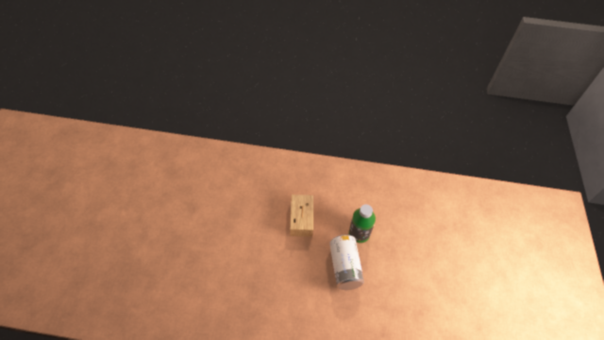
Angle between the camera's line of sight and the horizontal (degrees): 55°
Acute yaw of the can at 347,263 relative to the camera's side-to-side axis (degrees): 83°
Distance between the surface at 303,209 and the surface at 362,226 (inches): 6.1 inches
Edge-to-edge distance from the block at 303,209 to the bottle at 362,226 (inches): 3.8 inches
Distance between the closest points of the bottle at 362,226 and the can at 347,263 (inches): 0.5 inches
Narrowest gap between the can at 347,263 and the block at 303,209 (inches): 2.1 inches
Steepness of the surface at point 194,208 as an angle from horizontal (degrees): 0°
